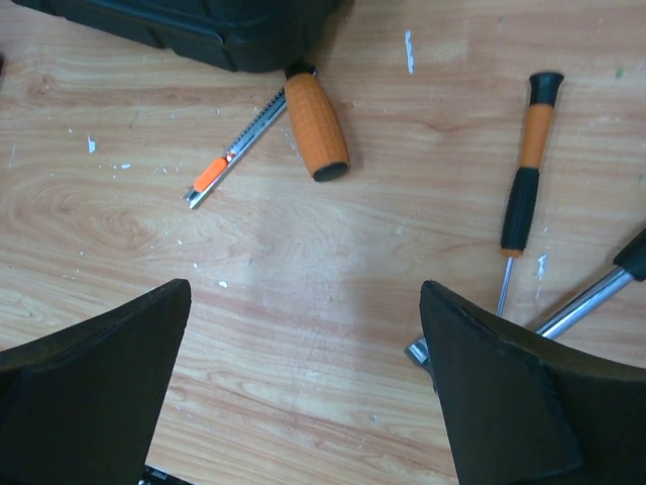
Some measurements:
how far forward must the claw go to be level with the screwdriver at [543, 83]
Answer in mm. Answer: 104 mm forward.
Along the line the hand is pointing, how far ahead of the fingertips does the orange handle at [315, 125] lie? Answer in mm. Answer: Roughly 111 mm.
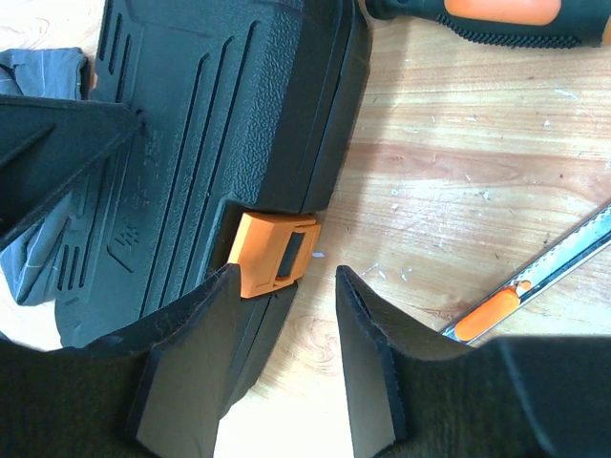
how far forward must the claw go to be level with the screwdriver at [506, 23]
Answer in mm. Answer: 53 mm forward.
